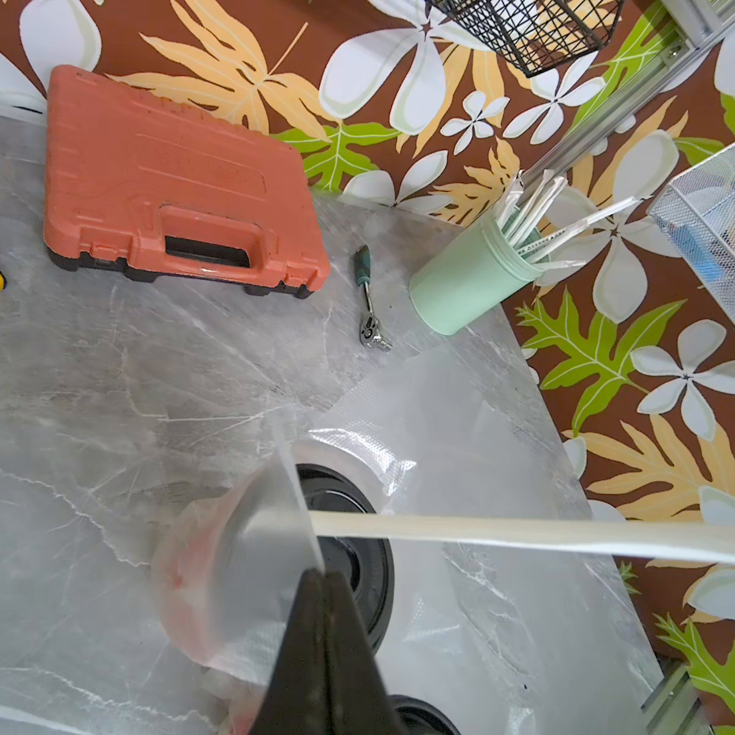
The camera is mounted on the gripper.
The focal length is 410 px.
[INFO] the orange toolbox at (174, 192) forward distance from tips along the gripper's axis: 349 millimeters
[INFO] tool-frame up/down offset to the orange toolbox: up: 48 millimeters
[INFO] the orange toolbox lateral position vs fingertips: left: 136 millimeters
